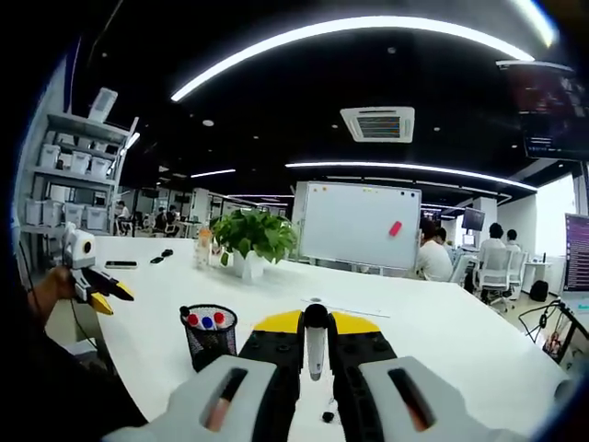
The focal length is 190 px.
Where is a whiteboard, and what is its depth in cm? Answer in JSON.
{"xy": [348, 221], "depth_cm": 143.9}
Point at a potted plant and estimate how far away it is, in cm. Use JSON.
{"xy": [256, 235], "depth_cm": 73.8}
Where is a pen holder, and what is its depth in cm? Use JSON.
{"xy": [209, 344], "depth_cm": 20.3}
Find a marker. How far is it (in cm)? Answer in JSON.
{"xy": [316, 313], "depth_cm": 11.1}
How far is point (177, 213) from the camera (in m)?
4.792
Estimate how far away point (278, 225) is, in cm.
83.9
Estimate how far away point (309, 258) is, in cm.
154.2
